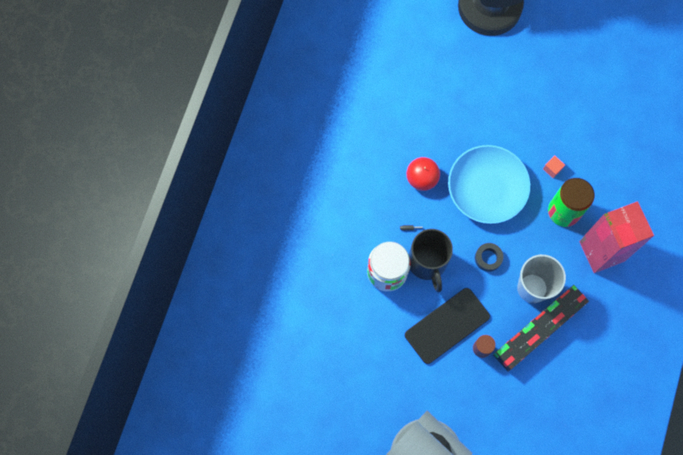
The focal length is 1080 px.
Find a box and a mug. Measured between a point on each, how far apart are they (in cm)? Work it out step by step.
Box: at (541, 328), depth ≈ 204.7 cm
Mug: at (430, 256), depth ≈ 211.5 cm
Gap in the image plane ≈ 24.4 cm
Depth gap = 211.5 - 204.7 = 6.8 cm
Straight-line distance = √(gap in the image plane² + depth gap²) = √(24.4² + 6.8²) = 25.3 cm
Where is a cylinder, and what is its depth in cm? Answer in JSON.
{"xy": [484, 346], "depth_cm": 202.0}
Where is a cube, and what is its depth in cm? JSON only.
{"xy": [553, 166], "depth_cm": 214.2}
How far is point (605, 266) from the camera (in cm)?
207.8
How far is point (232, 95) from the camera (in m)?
2.051
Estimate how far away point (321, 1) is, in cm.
226.0
